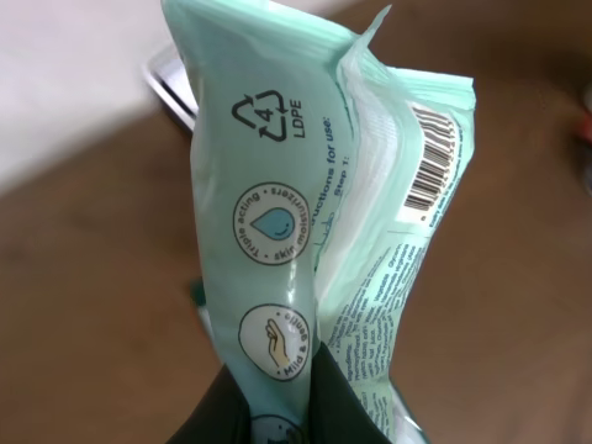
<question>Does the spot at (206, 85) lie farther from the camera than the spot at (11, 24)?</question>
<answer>no</answer>
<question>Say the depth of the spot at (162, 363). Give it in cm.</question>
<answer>40.0</answer>
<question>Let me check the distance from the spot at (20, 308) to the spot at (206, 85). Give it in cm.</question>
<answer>47.3</answer>
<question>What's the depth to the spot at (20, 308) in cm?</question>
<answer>42.7</answer>
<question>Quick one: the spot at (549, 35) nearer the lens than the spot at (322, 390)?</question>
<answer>no</answer>
